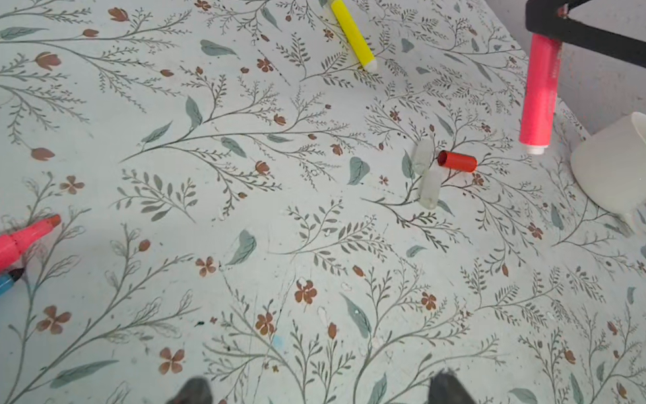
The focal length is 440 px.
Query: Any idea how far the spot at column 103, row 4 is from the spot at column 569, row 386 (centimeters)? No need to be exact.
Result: 48 centimeters
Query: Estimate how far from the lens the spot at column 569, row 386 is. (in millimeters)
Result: 378 millimeters
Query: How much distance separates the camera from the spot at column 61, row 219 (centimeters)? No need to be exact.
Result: 26 centimeters
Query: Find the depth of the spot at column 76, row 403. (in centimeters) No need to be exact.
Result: 23 centimeters
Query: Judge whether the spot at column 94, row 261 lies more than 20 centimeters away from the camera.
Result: yep
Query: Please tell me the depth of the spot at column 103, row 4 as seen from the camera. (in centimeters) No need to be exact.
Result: 35 centimeters
